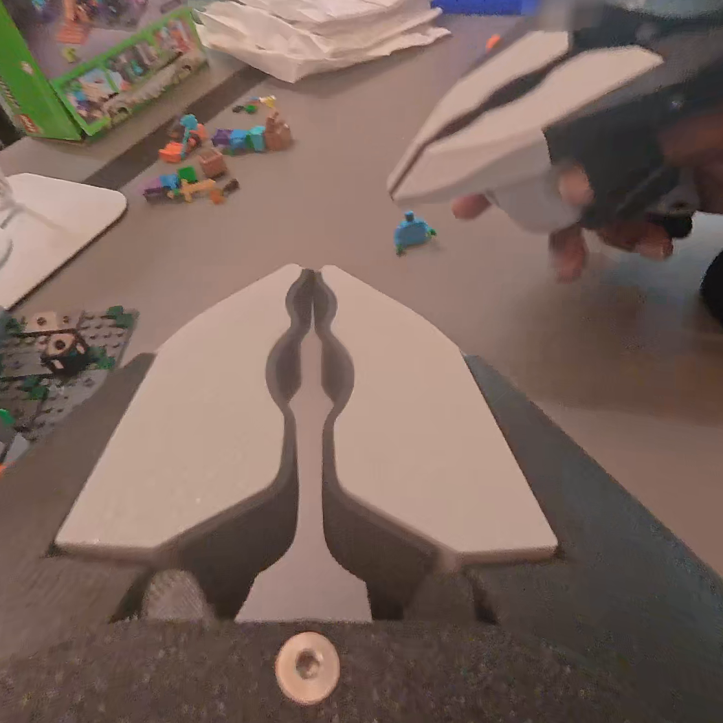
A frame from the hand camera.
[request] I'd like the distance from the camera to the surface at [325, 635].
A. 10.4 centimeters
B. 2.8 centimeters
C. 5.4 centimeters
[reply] C.
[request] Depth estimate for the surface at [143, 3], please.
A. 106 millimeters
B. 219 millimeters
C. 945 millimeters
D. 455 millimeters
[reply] D.
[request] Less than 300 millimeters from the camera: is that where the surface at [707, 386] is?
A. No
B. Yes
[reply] B.
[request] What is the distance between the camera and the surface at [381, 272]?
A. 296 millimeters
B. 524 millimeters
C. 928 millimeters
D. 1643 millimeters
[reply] A.
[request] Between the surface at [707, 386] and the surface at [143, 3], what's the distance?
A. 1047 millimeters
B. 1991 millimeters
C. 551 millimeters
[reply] C.
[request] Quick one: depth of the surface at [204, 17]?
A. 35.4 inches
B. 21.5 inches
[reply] B.
